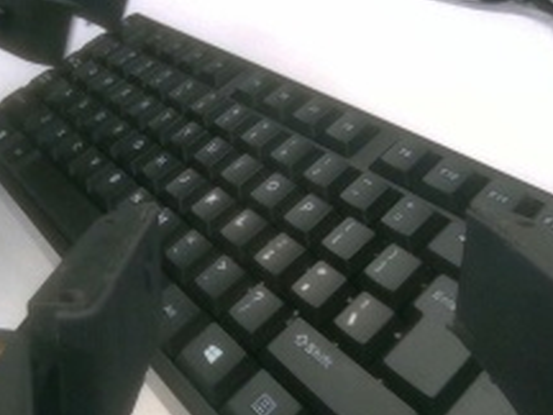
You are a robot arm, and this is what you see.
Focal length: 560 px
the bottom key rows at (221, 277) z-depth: 18.6 centimetres.
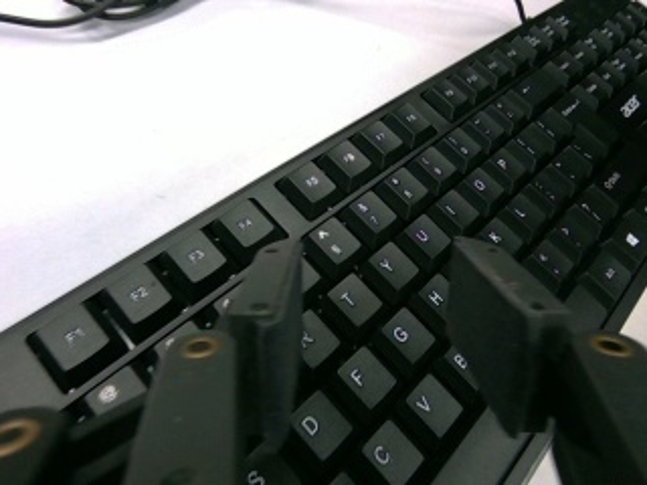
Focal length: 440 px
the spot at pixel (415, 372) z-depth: 13.1 centimetres.
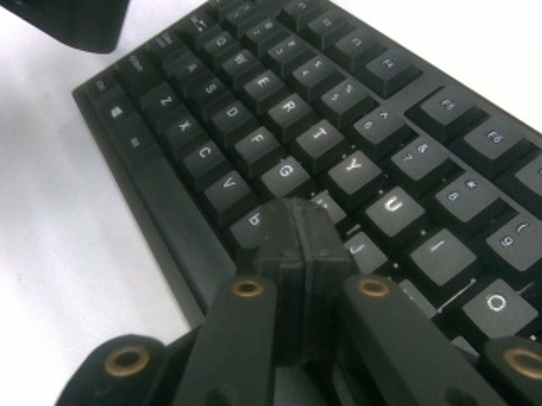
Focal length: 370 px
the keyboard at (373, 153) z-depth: 12.8 centimetres.
